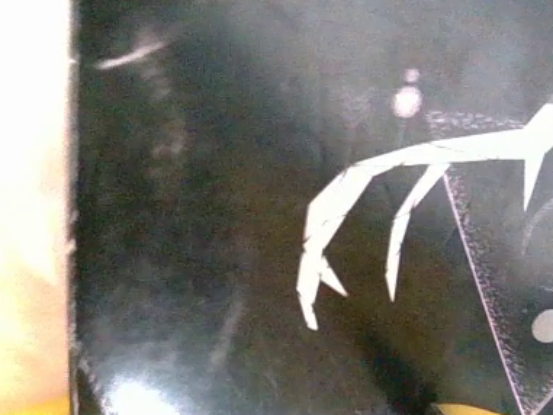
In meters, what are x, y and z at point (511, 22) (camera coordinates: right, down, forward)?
(0.033, -0.026, 0.080)

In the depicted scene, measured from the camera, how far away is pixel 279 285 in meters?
0.079

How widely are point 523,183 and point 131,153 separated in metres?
0.057

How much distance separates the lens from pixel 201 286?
2.97 inches

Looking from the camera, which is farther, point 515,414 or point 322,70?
point 515,414

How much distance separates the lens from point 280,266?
3.09 inches

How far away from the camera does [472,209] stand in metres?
0.085

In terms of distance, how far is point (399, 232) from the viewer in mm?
83

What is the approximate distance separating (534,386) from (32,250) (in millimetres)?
86

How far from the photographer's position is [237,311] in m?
0.078

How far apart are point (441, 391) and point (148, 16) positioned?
0.073 m

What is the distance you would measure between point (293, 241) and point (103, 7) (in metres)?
0.038

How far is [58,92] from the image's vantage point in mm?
74

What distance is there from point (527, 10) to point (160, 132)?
0.174 feet

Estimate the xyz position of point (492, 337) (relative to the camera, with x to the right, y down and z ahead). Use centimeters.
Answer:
(3.5, 2.1, 9.3)

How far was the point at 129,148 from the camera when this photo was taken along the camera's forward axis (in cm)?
7.0

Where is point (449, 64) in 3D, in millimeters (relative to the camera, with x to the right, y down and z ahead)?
(24, -20, 79)

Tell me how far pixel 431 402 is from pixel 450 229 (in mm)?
30

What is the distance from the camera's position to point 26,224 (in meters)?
0.080

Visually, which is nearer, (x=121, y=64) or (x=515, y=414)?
(x=121, y=64)
